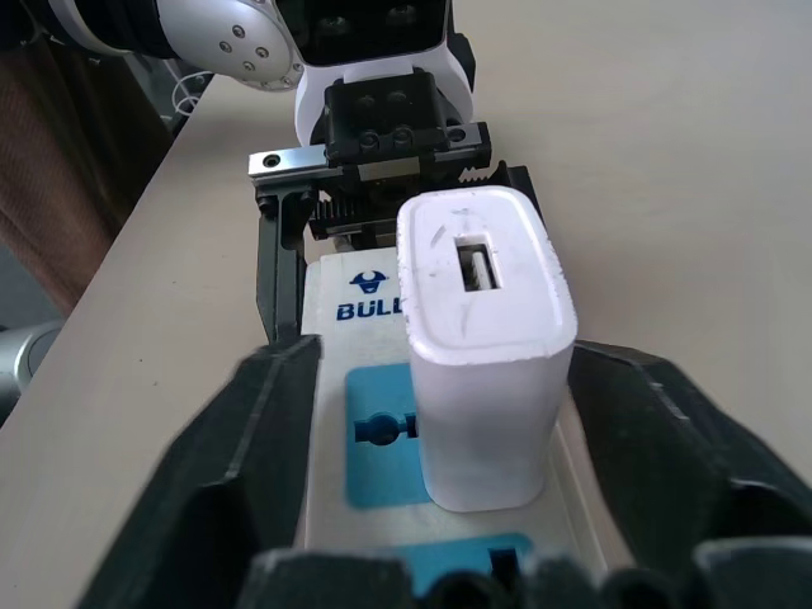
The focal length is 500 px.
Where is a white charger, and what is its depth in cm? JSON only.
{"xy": [489, 344], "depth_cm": 7.7}
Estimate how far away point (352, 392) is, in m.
0.115
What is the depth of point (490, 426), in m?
0.083
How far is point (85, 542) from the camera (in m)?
0.128
